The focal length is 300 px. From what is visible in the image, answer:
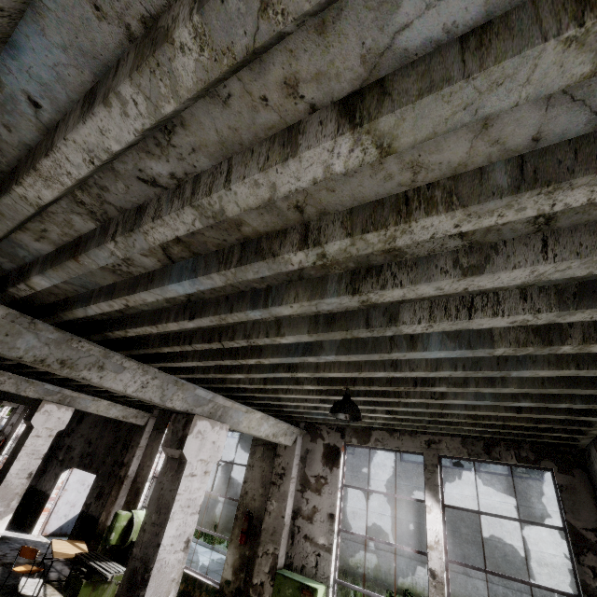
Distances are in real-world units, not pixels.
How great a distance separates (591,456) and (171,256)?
6.23 metres

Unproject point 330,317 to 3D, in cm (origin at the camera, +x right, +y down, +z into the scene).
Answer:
(29, 17, 266)

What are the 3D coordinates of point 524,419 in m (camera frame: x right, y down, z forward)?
(3.09, 1.65, 4.08)

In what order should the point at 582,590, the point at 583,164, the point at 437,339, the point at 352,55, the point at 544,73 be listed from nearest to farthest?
the point at 544,73
the point at 352,55
the point at 583,164
the point at 437,339
the point at 582,590

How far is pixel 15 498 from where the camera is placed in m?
7.18

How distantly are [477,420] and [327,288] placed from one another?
374cm

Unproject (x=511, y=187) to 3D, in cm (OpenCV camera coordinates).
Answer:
(88, -45, 123)

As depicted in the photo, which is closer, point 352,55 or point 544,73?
point 544,73

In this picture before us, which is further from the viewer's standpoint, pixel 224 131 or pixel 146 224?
pixel 146 224

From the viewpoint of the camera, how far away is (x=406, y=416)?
4906 mm

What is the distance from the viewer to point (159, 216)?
5.66 feet

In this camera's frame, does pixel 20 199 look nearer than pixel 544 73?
No

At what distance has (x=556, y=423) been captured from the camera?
390 cm

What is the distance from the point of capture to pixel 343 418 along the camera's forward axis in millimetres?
4047

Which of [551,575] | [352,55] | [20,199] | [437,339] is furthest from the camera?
[551,575]

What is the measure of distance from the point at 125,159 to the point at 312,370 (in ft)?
9.62

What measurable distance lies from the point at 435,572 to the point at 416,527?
10.3 metres

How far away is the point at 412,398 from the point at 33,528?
1470 cm

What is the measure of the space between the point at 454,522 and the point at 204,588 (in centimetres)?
1088

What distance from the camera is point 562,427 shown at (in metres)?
3.95

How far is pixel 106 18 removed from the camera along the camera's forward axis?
1.08 m

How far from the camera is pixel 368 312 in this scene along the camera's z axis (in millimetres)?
2482

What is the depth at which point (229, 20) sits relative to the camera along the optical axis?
893 mm
